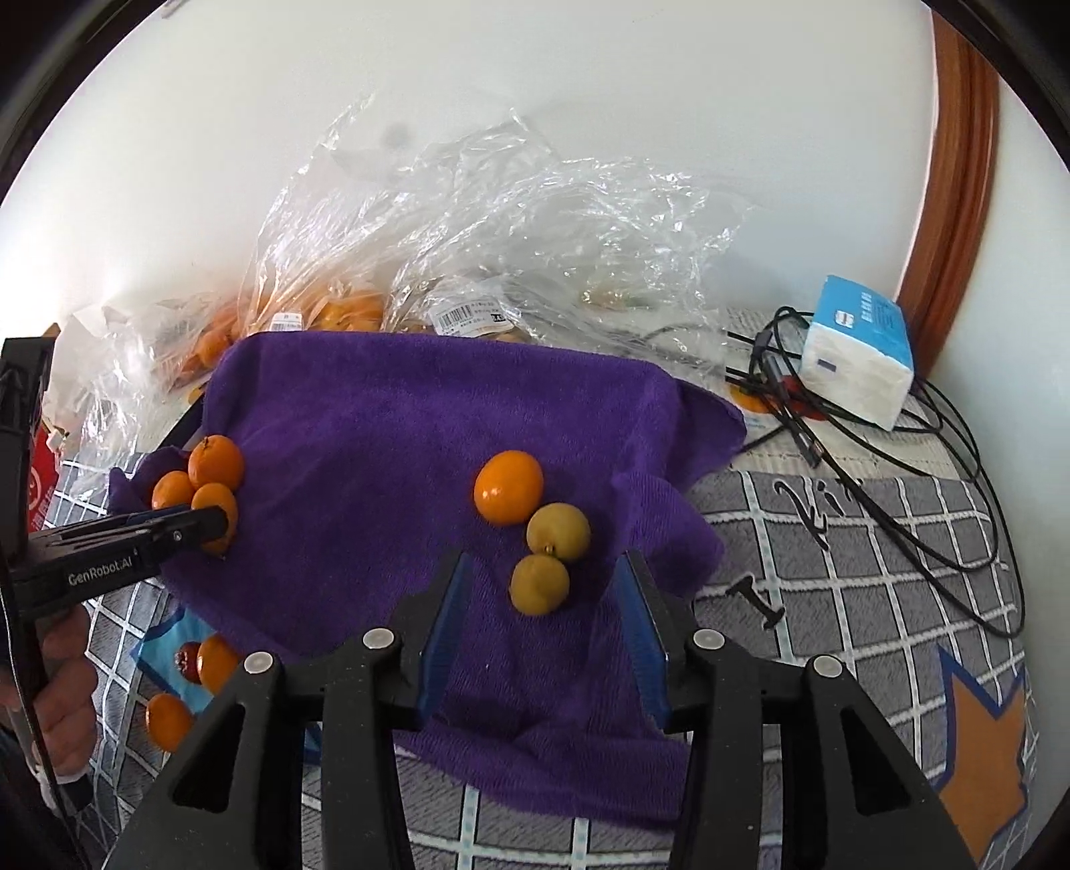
Going straight to the blue-white tissue pack from the orange at column 507, row 494, does the wrist move toward the image's left or right side?
A. right
B. left

A

Tap the orange at column 507, row 494 on its right side, camera view. Does the orange at column 507, row 494 end up farther or closer, relative to the blue-white tissue pack?
A. farther
B. closer

A

Starting at the middle of the photo, does the path to the purple towel at column 366, row 439 head towards or away from the right border?
A. towards
B. away from

B

